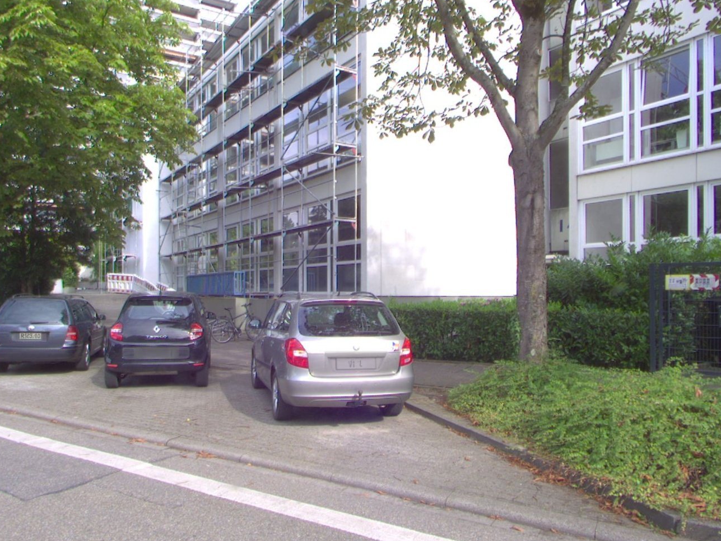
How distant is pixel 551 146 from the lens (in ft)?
23.1

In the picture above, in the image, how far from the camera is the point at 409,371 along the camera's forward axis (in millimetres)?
6302

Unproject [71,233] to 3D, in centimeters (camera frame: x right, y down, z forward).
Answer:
(-1050, -129, 1924)

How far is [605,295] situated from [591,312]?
21.0 inches

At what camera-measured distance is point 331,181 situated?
50.0 ft

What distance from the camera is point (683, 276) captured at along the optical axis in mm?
10077

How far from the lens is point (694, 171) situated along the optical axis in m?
15.4

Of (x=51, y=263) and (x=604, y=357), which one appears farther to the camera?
(x=51, y=263)

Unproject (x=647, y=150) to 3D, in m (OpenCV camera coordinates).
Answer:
(8.37, -3.36, 16.93)

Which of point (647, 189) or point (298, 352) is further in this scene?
point (647, 189)

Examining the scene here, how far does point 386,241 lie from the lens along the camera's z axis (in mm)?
15744

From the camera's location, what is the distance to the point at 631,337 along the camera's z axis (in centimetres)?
1029

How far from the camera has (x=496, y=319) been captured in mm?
11256

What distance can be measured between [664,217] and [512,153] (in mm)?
16561

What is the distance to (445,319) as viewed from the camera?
39.1 feet

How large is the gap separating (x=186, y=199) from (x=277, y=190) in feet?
37.0

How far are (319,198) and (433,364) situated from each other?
25.5 feet

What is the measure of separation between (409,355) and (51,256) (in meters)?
17.7

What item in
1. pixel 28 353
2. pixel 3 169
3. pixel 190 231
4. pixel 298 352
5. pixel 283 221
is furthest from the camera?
pixel 190 231

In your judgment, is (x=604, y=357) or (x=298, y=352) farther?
(x=604, y=357)

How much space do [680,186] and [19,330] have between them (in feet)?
53.7

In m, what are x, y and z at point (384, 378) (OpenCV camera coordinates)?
(0.26, 1.15, 6.14)

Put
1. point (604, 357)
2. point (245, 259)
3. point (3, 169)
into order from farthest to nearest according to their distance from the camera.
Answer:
point (245, 259) → point (3, 169) → point (604, 357)
